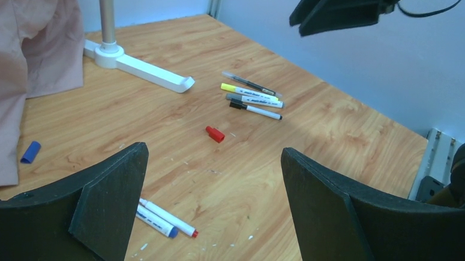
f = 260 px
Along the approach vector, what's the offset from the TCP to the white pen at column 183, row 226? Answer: About 1.5 centimetres.
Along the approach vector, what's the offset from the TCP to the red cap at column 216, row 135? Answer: About 17.0 centimetres.
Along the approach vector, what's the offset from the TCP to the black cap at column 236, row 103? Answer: About 26.3 centimetres.
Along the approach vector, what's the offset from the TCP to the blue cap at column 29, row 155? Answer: About 8.9 centimetres.
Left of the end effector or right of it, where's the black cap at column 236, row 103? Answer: Going by the photo, right.
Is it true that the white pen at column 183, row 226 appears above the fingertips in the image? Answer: No.
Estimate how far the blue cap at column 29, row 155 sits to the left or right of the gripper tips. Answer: It comes to 23.8 centimetres to the left.
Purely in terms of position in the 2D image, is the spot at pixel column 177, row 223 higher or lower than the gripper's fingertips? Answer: The spot at pixel column 177, row 223 is lower in the 2D image.
